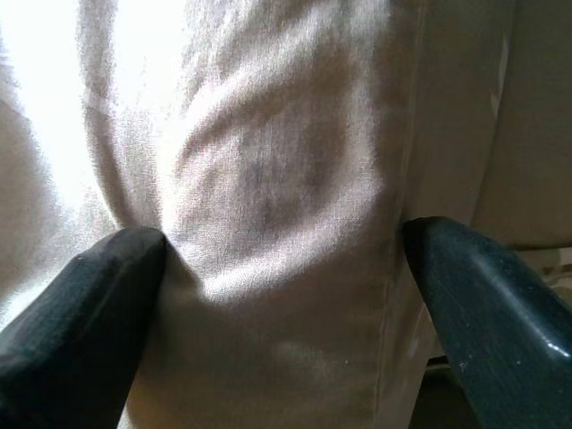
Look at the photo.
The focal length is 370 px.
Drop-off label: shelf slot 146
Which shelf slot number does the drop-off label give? Slot 146
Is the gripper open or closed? The gripper is open, with its two dark fingers spread apart.
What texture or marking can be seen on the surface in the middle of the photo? It has soft wrinkles and a fine woven texture.
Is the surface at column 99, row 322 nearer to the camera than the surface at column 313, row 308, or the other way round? the surface at column 99, row 322
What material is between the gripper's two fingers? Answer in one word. Fabric
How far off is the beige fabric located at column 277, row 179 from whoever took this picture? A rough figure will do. ~8 cm
